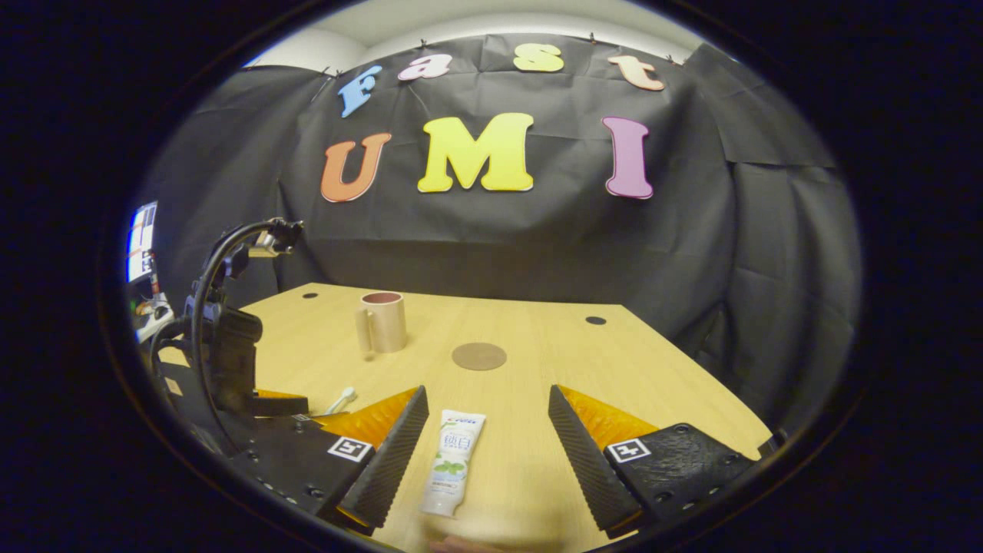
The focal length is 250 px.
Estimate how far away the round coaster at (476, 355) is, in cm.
42.3
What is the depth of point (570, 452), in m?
0.089
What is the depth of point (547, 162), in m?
0.620
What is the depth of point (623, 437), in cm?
7.6
